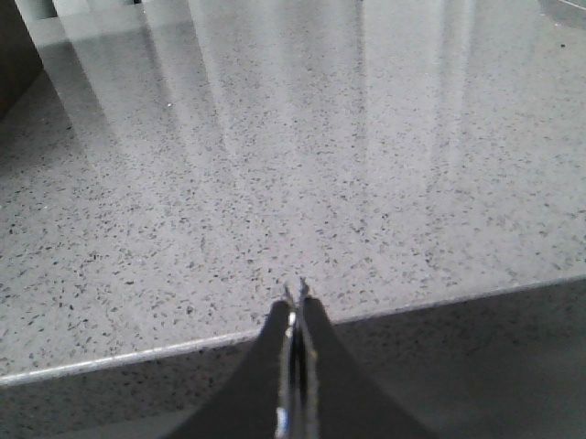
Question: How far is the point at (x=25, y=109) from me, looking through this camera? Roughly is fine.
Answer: About 15in.

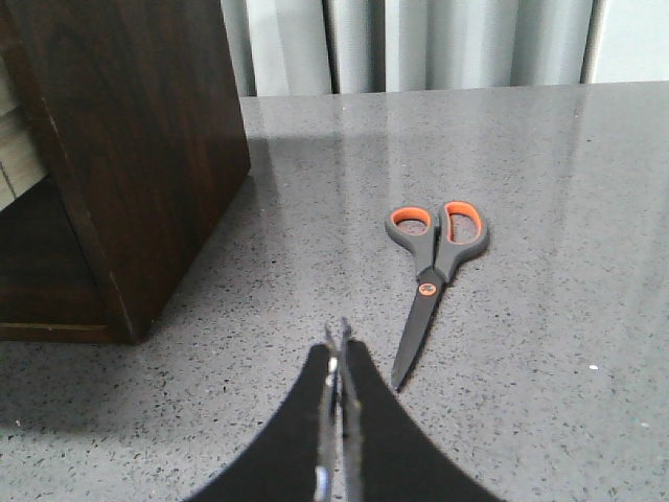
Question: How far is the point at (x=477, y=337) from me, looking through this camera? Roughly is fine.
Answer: About 12in.

